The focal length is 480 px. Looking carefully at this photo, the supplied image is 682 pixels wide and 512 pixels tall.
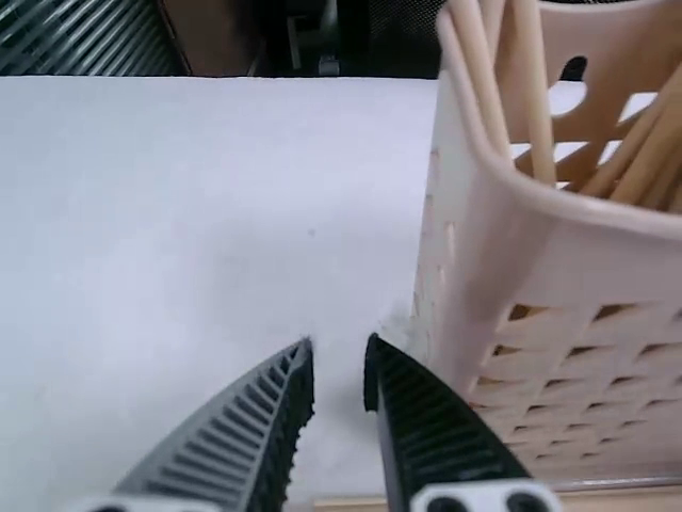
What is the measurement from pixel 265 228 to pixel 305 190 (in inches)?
1.59

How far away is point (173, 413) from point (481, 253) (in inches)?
7.08

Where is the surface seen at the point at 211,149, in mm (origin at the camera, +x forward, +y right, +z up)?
(343, -93, 77)

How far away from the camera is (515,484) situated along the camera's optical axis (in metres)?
0.076

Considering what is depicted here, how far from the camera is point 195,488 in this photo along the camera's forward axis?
0.260 feet

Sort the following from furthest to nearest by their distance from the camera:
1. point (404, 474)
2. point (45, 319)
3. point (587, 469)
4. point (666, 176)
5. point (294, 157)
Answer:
point (294, 157) → point (45, 319) → point (587, 469) → point (666, 176) → point (404, 474)

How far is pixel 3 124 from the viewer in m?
0.371

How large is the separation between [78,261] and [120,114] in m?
0.148

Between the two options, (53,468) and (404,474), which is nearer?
(404,474)

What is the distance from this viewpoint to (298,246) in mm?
281

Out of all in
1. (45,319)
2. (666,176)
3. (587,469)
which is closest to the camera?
(666,176)

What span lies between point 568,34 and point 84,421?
0.236 meters

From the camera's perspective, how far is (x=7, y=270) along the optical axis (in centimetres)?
27.7

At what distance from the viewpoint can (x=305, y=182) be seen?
0.317m

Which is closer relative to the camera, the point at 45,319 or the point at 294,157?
the point at 45,319

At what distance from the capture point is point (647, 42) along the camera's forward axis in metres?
0.118

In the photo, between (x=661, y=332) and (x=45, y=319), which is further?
(x=45, y=319)

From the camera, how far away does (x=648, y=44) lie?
4.66 inches

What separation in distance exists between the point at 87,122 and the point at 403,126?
0.239 meters

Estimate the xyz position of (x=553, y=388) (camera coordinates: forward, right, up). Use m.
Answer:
(0.126, 0.055, -0.034)

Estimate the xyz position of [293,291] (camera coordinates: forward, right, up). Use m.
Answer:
(0.261, -0.026, -0.019)

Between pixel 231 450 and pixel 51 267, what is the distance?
0.795ft

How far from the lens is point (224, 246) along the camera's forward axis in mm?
283
